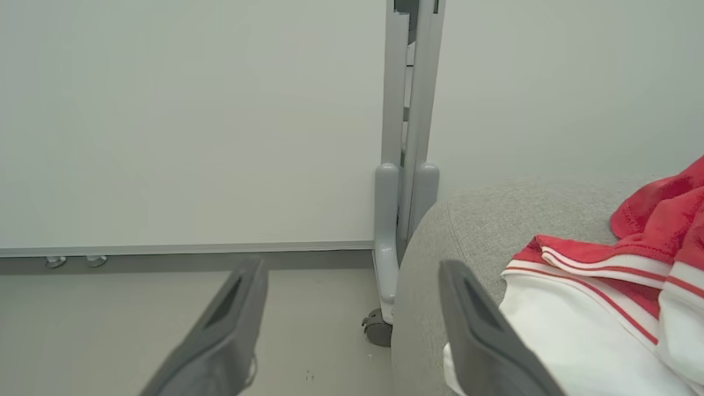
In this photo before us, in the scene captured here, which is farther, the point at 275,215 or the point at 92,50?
the point at 275,215

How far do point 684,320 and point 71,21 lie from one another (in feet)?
2.51

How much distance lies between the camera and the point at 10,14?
608 millimetres

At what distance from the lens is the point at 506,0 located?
2.080 ft

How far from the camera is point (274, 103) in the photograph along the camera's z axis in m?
0.69

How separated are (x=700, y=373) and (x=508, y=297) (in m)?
0.12

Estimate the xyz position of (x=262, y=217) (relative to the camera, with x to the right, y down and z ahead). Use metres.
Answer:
(-0.163, 0.037, 0.785)

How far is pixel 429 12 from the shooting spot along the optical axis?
2.106ft

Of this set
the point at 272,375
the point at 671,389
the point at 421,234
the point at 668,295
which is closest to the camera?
the point at 671,389

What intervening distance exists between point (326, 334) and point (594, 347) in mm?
529

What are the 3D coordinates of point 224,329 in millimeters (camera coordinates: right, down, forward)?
(-25, 26, 83)

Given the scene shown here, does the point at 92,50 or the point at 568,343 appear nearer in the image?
the point at 568,343

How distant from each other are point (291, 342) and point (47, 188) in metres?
0.51

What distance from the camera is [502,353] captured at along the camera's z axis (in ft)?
0.26

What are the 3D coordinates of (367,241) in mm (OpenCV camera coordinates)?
(29, 84, 820)

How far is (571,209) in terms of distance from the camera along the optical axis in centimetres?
37.8

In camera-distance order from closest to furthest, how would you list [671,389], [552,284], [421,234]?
[671,389]
[552,284]
[421,234]

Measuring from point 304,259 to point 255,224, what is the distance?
151mm

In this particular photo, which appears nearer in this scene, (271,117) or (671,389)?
(671,389)

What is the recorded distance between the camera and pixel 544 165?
75.7 cm

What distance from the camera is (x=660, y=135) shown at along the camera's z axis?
73.9 centimetres

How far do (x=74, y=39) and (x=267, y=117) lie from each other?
299 millimetres

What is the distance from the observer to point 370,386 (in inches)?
24.40
